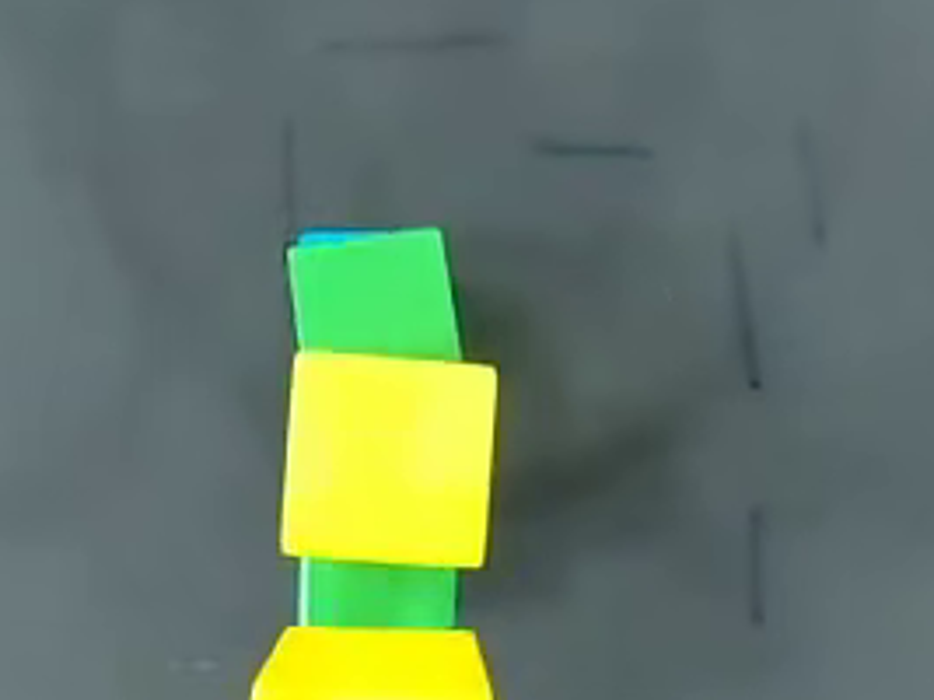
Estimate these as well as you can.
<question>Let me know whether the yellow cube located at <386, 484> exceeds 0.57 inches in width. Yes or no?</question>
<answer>yes</answer>
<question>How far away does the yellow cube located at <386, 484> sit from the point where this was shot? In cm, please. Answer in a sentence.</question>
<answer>The yellow cube located at <386, 484> appears at a camera distance of 10.8 centimeters.</answer>
